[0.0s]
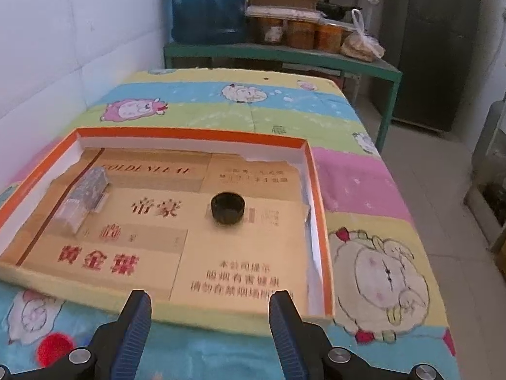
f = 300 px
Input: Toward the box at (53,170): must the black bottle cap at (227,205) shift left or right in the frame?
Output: left
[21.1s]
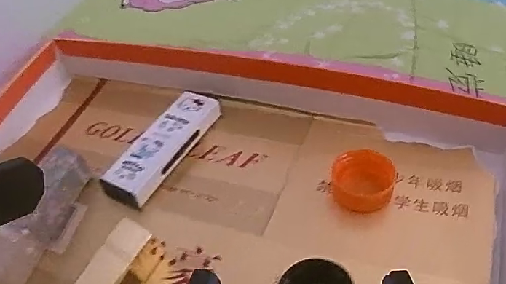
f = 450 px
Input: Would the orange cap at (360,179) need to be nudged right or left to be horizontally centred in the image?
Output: left
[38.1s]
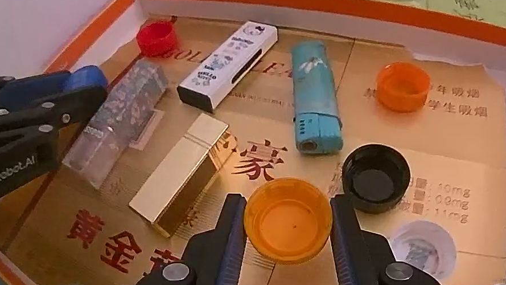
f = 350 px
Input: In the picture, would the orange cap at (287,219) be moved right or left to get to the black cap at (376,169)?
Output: right
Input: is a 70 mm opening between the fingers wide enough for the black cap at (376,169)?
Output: yes
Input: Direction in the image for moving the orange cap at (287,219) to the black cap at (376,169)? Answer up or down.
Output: up
